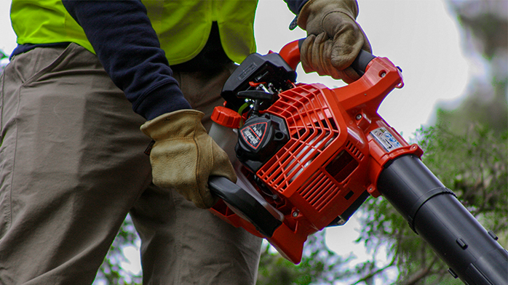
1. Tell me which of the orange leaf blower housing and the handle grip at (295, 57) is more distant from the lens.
the handle grip
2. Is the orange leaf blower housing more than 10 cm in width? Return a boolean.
true
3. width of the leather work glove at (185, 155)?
10.8 cm
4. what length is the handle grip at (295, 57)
16.7 cm
